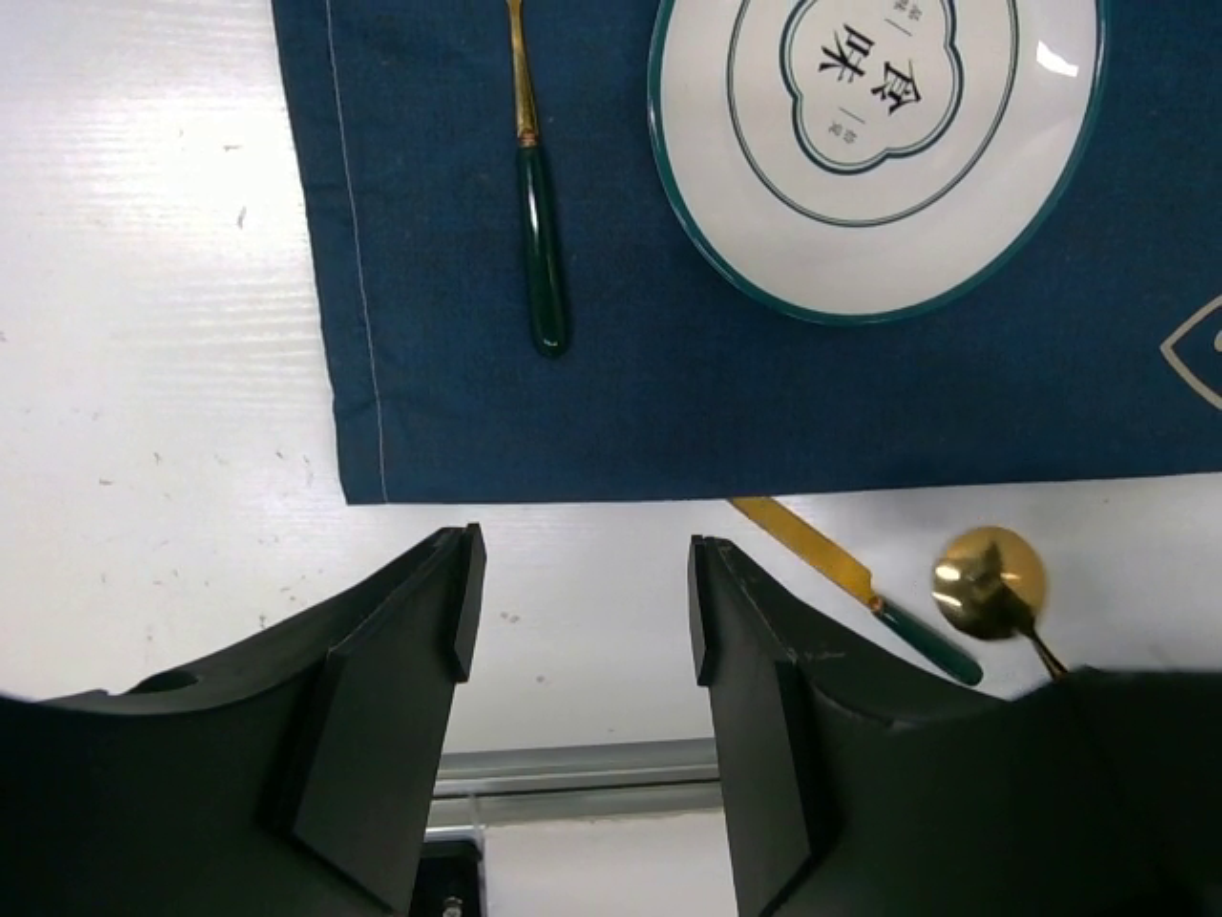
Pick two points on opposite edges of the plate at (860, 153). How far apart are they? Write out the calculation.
Actual span ≈ 17.2 cm
Edge pixels: (657, 161), (1075, 161)
Span in the image = 1075 − 657 = 418 px
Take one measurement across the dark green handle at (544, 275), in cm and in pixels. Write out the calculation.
Actual span ≈ 8.3 cm
Edge pixels: (531, 145), (552, 356)
Span in the image = √((552 − 531)² + (356 − 145)²) = 212 px
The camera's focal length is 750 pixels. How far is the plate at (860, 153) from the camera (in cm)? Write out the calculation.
Depth = focal length × actual span ÷ span in the image = 750 × 17.2 ÷ 418 = 30.9 cm
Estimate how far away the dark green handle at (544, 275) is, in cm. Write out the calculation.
Depth = focal length × actual span ÷ span in the image = 750 × 8.3 ÷ 212 = 29.4 cm
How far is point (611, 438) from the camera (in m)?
0.338
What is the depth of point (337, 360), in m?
0.313
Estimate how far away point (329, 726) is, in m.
0.080
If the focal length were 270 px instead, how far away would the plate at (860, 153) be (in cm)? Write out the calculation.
Depth = focal length × actual span ÷ span in the image = 270 × 17.2 ÷ 418 = 11.1 cm
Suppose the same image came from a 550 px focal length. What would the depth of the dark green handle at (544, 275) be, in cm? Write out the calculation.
Depth = focal length × actual span ÷ span in the image = 550 × 8.3 ÷ 212 = 21.5 cm
